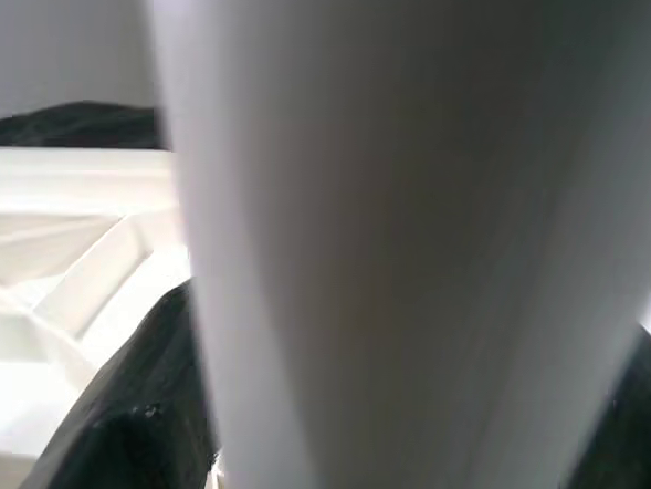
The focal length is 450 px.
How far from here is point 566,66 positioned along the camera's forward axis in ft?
0.130

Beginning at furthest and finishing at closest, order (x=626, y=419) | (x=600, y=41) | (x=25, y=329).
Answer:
1. (x=25, y=329)
2. (x=626, y=419)
3. (x=600, y=41)

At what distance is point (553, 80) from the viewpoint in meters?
0.040

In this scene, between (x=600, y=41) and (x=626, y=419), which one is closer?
(x=600, y=41)

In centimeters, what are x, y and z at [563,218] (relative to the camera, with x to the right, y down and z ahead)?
(2.5, -0.3, 4.7)

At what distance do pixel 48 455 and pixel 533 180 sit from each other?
63 mm

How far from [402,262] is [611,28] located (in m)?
0.029

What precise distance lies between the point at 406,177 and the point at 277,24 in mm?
19

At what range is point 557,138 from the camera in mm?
42

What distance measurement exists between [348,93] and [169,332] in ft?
0.140

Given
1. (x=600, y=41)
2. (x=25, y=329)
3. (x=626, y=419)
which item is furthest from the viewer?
(x=25, y=329)

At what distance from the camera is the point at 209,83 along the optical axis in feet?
0.175

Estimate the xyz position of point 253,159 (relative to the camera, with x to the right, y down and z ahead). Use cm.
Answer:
(-0.8, -0.9, 4.8)

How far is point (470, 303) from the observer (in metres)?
0.049

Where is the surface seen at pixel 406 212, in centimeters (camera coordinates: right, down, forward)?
(0.8, -0.3, 4.6)

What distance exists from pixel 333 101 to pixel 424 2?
0.037 ft

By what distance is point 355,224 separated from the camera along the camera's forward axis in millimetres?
46

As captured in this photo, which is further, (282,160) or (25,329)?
(25,329)

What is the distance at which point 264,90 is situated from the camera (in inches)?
1.79

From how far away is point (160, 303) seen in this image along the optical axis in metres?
0.075

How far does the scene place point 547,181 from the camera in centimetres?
4.4

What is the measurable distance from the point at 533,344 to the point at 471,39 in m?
0.035
